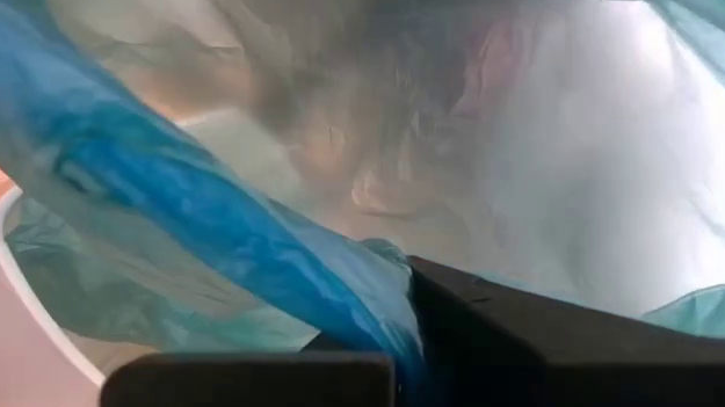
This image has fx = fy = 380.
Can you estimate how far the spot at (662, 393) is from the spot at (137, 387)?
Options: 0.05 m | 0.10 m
0.05 m
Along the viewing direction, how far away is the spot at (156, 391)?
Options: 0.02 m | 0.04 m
0.04 m
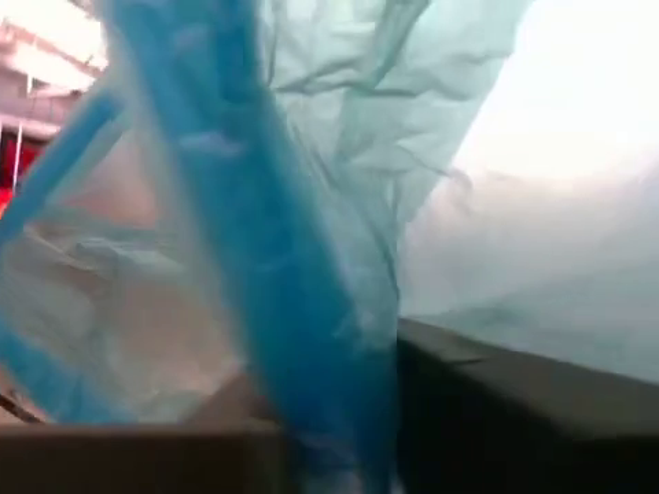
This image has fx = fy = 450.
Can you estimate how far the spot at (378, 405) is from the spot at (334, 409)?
0.01 m.
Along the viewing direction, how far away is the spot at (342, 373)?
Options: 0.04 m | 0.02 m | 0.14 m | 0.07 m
0.07 m
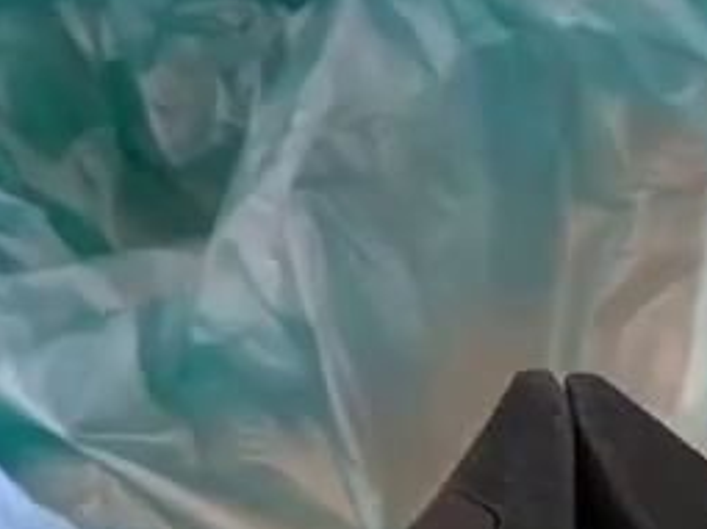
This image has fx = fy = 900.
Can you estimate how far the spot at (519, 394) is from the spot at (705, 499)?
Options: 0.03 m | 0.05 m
0.03 m
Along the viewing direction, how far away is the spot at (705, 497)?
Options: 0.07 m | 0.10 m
0.07 m
